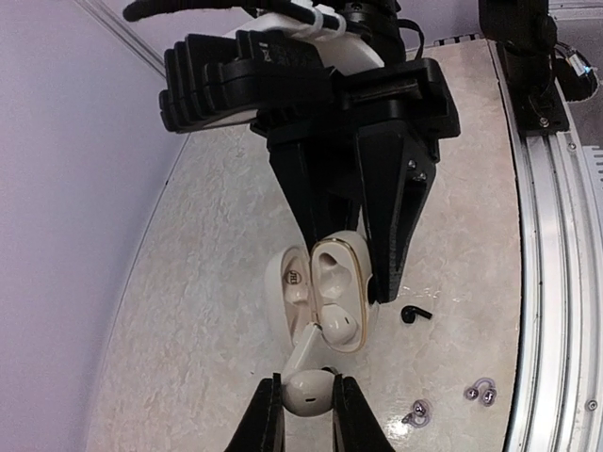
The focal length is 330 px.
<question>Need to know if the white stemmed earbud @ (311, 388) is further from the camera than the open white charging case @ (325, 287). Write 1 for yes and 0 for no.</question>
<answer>0</answer>
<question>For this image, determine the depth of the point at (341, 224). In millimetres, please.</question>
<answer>Its depth is about 167 millimetres.</answer>
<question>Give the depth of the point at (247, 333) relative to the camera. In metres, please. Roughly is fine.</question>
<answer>Roughly 0.42 metres from the viewpoint.</answer>
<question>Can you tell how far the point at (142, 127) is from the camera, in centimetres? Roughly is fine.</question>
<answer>The camera is 73 centimetres from the point at (142, 127).</answer>
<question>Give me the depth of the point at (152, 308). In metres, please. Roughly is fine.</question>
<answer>It's about 0.56 metres away.</answer>
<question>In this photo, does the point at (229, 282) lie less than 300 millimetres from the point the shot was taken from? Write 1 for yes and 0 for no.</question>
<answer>0</answer>
